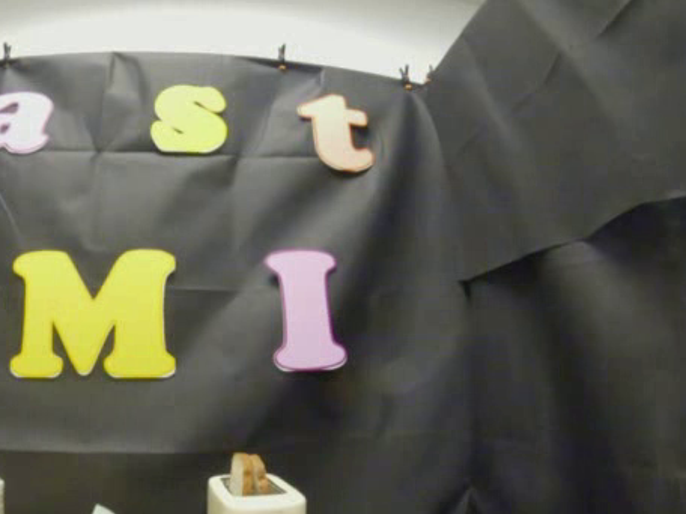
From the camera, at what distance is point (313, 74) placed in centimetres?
136.0

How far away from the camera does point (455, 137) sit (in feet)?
4.16

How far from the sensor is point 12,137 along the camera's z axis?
3.078ft

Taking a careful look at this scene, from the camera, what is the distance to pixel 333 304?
1088mm

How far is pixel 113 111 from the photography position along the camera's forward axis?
3.491ft

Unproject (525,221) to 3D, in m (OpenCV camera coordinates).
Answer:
(0.395, -0.103, 0.987)

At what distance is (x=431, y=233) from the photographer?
124.5cm

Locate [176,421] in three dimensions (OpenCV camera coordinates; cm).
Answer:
(-32.1, 36.8, 85.9)

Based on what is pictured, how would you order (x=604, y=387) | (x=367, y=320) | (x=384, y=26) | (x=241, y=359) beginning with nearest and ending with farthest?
1. (x=604, y=387)
2. (x=241, y=359)
3. (x=367, y=320)
4. (x=384, y=26)

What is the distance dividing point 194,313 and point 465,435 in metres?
0.71

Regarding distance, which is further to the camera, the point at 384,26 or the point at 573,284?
the point at 384,26

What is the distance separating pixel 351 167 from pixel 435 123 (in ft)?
1.13

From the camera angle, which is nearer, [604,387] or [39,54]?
[604,387]

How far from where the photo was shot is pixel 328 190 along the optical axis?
1.21 metres

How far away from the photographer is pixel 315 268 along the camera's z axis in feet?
3.63

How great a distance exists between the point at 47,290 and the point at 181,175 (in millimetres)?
428

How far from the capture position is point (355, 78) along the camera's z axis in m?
1.39

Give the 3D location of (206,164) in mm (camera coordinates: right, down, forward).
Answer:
(-306, -261, 1107)

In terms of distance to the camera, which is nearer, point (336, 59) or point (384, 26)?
point (336, 59)

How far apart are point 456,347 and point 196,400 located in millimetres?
628

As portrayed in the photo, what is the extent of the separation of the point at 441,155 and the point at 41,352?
3.806ft

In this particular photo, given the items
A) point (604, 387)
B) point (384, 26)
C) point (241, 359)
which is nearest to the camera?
point (604, 387)

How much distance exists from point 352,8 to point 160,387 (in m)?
1.66
